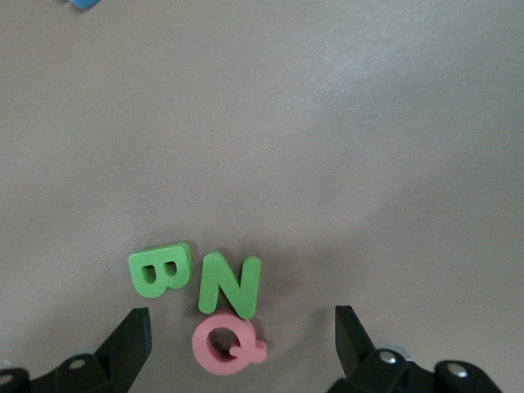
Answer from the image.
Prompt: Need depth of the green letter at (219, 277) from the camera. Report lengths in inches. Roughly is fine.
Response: 6 in.

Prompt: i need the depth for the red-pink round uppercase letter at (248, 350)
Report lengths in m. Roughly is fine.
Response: 0.16 m.

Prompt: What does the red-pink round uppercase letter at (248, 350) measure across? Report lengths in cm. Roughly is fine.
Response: 3 cm.

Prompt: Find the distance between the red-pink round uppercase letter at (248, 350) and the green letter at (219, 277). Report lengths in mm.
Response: 41 mm.

